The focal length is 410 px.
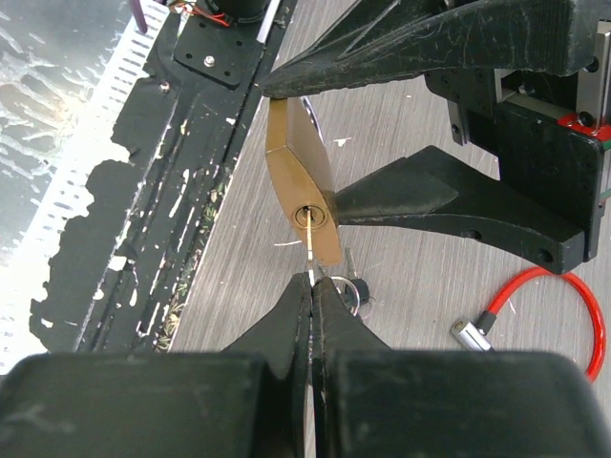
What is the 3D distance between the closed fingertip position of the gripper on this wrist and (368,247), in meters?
0.313

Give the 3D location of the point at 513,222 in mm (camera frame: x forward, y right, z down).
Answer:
(168, 86, -3)

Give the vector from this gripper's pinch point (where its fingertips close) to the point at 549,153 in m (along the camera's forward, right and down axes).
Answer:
(0.003, 0.090, -0.049)

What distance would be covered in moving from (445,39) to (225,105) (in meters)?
0.330

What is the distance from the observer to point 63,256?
1.149ft

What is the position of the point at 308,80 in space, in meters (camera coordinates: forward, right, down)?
(0.165, 0.002, -0.059)

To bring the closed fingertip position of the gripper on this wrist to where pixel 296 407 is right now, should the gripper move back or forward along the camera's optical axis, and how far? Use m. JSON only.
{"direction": "back", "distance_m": 0.093}

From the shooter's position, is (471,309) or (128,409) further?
(471,309)

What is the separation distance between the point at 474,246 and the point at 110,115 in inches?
16.81

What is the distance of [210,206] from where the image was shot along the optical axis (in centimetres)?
40.4

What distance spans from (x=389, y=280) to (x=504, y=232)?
288 mm

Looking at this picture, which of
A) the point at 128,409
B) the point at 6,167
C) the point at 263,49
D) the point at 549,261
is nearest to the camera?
the point at 128,409

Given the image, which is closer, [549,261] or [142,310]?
[549,261]

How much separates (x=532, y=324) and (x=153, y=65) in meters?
0.530

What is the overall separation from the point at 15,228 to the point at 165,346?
0.513 feet

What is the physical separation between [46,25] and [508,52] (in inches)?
16.40

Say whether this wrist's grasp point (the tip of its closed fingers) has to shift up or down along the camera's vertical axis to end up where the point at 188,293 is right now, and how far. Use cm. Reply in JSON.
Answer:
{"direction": "down", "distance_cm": 3.9}

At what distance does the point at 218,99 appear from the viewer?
1.402 feet

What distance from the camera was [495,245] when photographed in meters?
0.181

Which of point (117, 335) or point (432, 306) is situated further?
point (432, 306)

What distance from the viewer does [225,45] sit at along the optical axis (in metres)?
0.435

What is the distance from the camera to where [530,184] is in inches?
6.70

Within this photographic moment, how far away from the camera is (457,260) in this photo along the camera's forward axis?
1.613 feet

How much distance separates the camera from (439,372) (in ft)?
0.107

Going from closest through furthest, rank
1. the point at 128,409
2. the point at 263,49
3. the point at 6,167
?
the point at 128,409
the point at 6,167
the point at 263,49

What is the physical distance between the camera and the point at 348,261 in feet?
1.445

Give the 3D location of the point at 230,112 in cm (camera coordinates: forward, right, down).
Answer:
(43.0, -7.7, -12.1)
